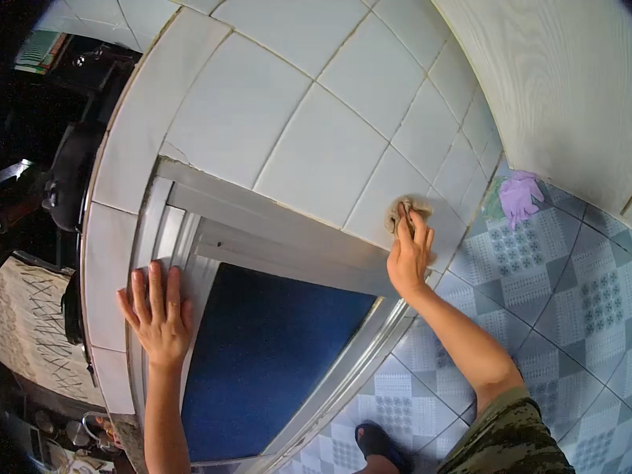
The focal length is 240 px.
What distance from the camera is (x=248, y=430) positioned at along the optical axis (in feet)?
2.137

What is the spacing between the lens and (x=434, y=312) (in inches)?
13.51

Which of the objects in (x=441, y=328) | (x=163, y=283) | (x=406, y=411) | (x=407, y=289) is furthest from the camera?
(x=406, y=411)

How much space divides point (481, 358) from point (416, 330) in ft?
1.318

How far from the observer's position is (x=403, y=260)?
0.386 m

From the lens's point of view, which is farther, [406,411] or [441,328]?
[406,411]

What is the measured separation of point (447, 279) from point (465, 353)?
36.6 centimetres

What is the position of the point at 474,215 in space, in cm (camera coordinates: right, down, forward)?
(44.5, -6.3, 57.9)

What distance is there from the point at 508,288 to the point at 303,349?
55.1 centimetres

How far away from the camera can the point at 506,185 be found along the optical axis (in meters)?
0.495

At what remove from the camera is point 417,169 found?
403mm

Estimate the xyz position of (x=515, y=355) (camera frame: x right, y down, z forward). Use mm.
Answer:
(494, 297, 399)

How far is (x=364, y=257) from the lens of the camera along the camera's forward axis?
17.55 inches

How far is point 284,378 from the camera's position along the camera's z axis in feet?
1.925

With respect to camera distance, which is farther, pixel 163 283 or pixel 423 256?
pixel 423 256

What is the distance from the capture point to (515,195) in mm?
478

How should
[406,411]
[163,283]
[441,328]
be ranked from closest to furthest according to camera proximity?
[163,283] → [441,328] → [406,411]

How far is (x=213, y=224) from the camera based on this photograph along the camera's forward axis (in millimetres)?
283

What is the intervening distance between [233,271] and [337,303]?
0.812 ft

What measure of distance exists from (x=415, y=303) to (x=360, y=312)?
0.689ft

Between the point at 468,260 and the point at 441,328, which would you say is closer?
the point at 441,328

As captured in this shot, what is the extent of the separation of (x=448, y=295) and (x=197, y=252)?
62.4 cm

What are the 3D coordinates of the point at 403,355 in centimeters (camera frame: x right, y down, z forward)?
(25.8, 36.0, 64.1)
